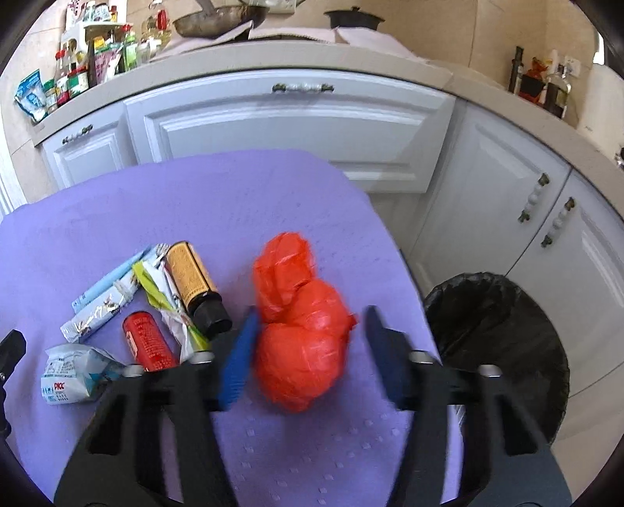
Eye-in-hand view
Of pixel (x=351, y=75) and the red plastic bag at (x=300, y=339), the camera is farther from pixel (x=351, y=75).
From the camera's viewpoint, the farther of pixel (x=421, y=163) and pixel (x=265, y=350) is pixel (x=421, y=163).
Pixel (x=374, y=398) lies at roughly 106 mm from the camera.
